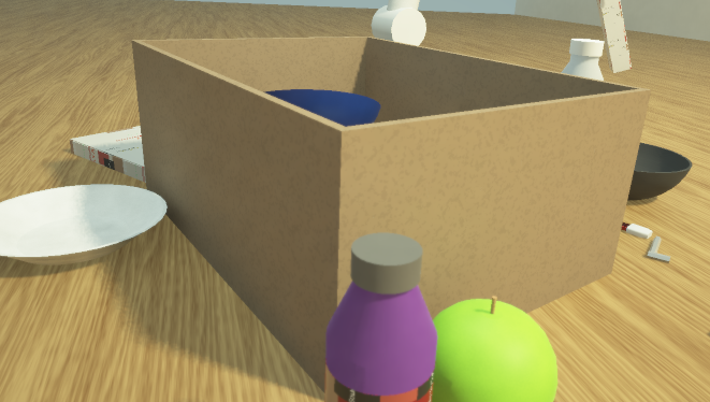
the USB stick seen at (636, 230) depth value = 57.1 centimetres
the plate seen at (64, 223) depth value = 55.4 centimetres
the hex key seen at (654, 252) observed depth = 52.6 centimetres
